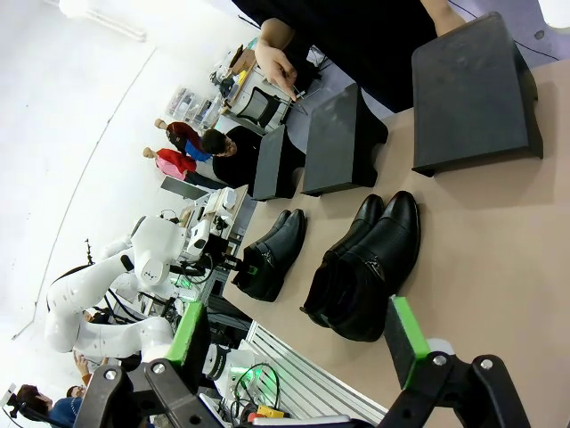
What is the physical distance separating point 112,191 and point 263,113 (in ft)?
9.201

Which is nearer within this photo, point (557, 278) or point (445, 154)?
point (557, 278)

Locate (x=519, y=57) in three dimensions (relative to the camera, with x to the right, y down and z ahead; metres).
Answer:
(0.352, -0.245, 0.350)

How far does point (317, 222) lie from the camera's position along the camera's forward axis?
0.842m

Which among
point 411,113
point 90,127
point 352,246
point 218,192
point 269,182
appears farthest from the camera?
point 90,127

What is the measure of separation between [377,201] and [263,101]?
372.2 centimetres

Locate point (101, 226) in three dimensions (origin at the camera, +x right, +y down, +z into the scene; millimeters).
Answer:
(-2939, 103, 4593)

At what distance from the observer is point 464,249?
16.75 inches

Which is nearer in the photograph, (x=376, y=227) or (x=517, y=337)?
(x=517, y=337)

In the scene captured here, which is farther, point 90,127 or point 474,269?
point 90,127

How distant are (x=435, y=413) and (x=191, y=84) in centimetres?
637.8

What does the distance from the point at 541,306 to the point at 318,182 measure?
57.6 centimetres

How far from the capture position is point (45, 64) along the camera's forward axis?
4.034 m

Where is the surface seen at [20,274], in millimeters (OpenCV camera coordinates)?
(-4077, 823, 3701)

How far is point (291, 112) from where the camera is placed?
4211mm

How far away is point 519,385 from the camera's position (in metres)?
0.265

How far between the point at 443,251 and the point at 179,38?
612.7cm

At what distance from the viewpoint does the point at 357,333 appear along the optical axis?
0.480m

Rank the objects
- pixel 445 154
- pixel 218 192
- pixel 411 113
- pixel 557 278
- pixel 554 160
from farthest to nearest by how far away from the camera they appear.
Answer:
pixel 218 192
pixel 411 113
pixel 445 154
pixel 554 160
pixel 557 278

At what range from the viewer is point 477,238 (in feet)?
1.352

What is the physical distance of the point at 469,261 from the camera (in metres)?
0.409

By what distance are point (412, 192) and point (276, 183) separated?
20.55 inches

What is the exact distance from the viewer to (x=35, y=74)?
154.78 inches
